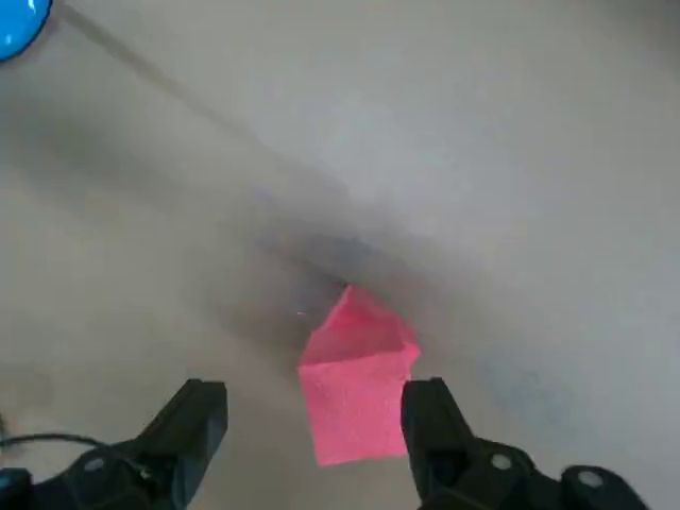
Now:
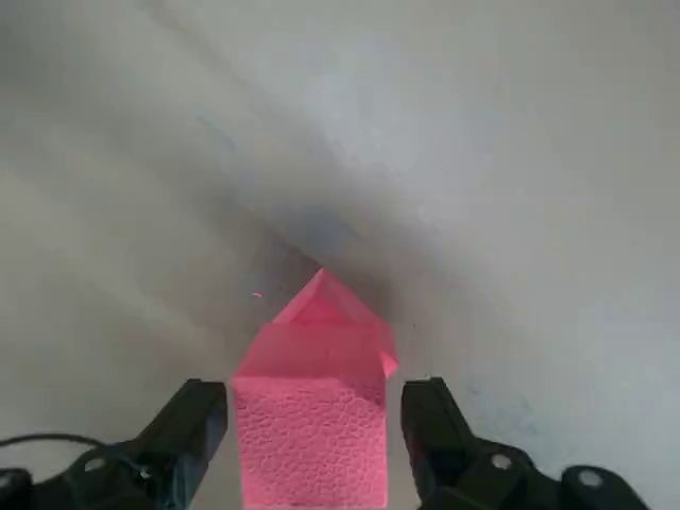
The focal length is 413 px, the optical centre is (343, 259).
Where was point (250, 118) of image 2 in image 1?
[279, 176]
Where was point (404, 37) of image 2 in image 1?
[390, 97]
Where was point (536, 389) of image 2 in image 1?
[546, 364]
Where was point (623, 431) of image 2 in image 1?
[629, 393]
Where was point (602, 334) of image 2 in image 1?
[594, 309]
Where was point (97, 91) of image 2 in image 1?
[161, 174]
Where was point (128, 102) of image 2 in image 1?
[185, 178]
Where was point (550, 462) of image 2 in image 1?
[571, 428]
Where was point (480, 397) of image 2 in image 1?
[499, 378]
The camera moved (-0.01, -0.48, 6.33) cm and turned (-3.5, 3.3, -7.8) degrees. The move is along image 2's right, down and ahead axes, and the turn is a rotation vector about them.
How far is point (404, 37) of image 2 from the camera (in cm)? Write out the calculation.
Match in image 1: (390, 97)
Lens distortion: small
With the camera's turn undone = (390, 97) rotated by (3.5, -3.3, 7.8) degrees = (391, 75)
Shift in y = 75 - 37 = 38 px
Pixels from centre = 75 - 259 = -184 px
Depth = (focal length · move down - pixels from centre · move ahead) / shift = (413 · (-0.48) - (-184) · 6.33) / 38 = (-198.24 - (-1164.72)) / 38 = 966.48 / 38 = 25.4 cm
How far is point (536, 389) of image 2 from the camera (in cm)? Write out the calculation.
Match in image 1: (546, 364)
Lens distortion: small
With the camera's turn undone = (546, 364) rotated by (3.5, -3.3, 7.8) degrees = (501, 359)
Shift in x = 501 - 536 = -35 px
Pixels from centre = 501 - 343 = 158 px
Depth = (focal length · move right - pixels from centre · move ahead) / shift = (413 · (-0.01) - 158 · 6.33) / (-35) = (-4.13 - 1000.14) / (-35) = -1004.27 / (-35) = 28.7 cm
